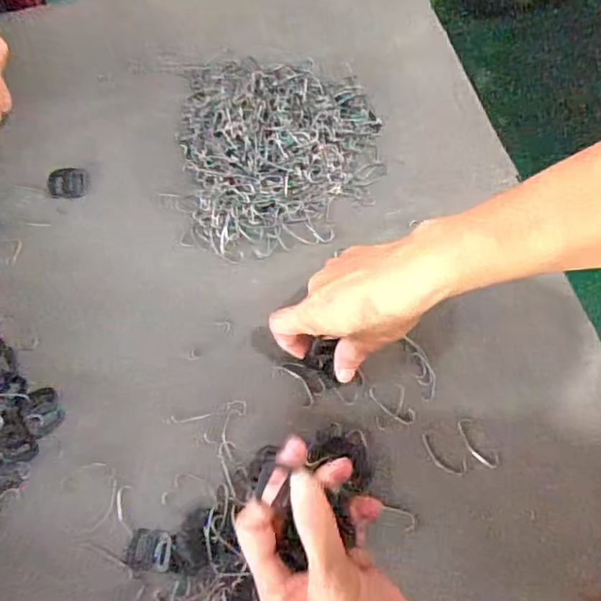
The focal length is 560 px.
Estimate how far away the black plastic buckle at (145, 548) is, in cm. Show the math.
Endpoints: (124, 550), (173, 550)
True span ≈ 3.3 cm
Span in pixels = 173 - 124 = 49 px
Distance from the camera = focal length * true span / span in pixels = 560 * 3.3 / 49 = 37.7 cm
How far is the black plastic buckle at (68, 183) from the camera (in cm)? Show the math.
Endpoints: (46, 183), (89, 183)
True span ≈ 3.6 cm
Span in pixels = 89 - 46 = 43 px
Distance from the camera = focal length * true span / span in pixels = 560 * 3.6 / 43 = 46.9 cm
